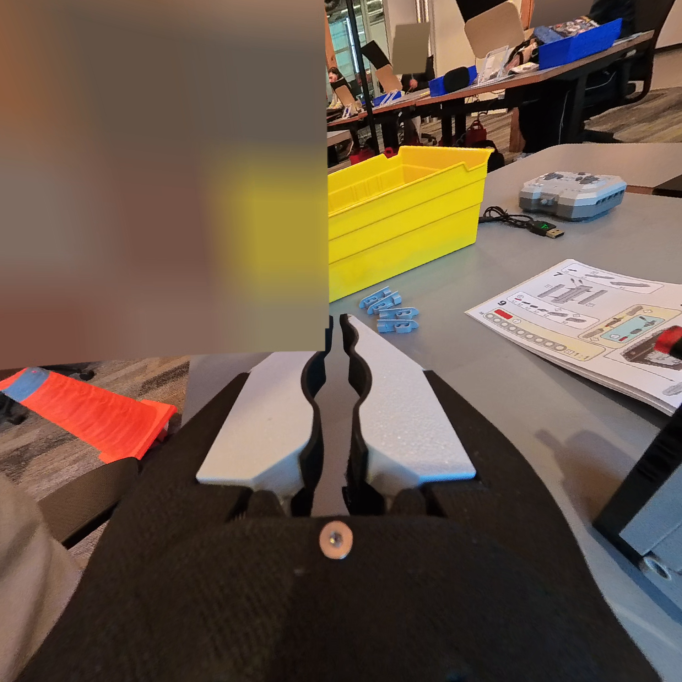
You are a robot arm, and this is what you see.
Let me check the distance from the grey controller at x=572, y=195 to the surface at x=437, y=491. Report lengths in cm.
About 41.1 cm
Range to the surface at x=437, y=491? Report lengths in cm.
About 6.2 cm
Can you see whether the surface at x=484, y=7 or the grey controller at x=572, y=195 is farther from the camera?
The surface at x=484, y=7
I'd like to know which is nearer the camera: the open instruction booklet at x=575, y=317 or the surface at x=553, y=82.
The open instruction booklet at x=575, y=317
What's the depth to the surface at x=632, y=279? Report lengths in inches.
About 9.6 in
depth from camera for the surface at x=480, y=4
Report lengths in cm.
About 163.7 cm
